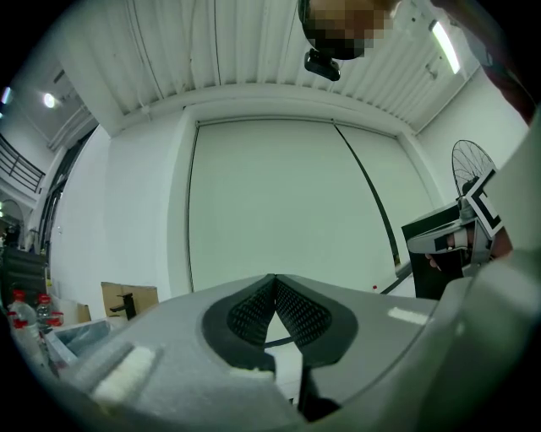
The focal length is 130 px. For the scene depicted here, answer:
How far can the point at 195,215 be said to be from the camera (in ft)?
2.788

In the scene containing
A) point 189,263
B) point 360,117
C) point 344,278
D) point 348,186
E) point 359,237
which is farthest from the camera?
point 360,117

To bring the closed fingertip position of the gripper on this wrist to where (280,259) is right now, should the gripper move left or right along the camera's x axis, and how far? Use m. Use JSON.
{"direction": "right", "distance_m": 0.045}

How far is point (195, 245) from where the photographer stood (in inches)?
30.77

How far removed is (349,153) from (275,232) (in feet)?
4.213

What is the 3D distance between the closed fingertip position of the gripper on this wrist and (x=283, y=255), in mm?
761

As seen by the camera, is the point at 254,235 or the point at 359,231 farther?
the point at 359,231

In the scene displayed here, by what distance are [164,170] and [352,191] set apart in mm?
1565

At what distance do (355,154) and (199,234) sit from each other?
5.805ft

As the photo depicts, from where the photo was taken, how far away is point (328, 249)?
88.2 centimetres

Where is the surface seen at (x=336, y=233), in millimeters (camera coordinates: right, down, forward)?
(506, 154, 932)

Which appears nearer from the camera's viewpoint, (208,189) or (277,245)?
(277,245)

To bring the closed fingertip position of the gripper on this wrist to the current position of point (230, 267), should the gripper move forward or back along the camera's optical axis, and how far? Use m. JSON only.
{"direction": "forward", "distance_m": 0.658}

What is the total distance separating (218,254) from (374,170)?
1.821m

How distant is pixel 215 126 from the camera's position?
1.180 m

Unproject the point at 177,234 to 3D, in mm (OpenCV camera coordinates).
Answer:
(-604, 137, 703)

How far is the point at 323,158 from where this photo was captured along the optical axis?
1183mm

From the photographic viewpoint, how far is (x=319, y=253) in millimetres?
864

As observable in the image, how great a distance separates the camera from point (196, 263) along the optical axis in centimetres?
74.4

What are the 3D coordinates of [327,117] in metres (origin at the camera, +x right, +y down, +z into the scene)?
(0.753, -1.316, 1.417)

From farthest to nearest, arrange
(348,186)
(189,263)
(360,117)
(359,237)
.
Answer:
(360,117), (348,186), (359,237), (189,263)

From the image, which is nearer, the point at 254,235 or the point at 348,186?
the point at 254,235

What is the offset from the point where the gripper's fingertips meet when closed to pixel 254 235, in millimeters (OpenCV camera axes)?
(-127, 97, 745)

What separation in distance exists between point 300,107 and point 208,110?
3.520 ft

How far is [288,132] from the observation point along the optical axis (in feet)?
4.129

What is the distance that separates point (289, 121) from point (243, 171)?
0.935 metres

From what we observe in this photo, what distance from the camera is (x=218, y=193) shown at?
92.6cm
